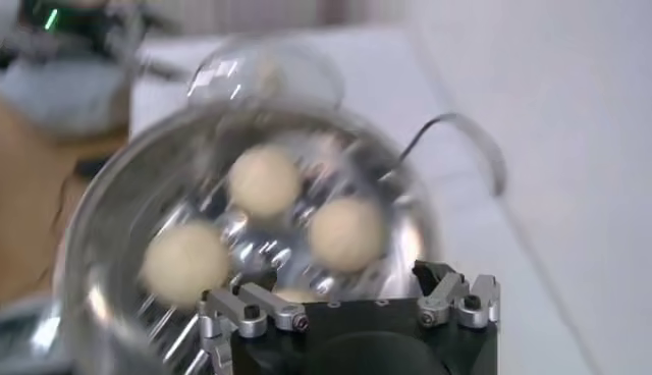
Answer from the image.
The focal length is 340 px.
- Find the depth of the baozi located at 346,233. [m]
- 0.303 meters from the camera.
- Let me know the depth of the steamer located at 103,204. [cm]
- Somewhere near 29.0 centimeters.
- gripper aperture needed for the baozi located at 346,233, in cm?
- That'd be about 7.0 centimeters.
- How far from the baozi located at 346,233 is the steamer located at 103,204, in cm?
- About 21.5 centimeters apart.
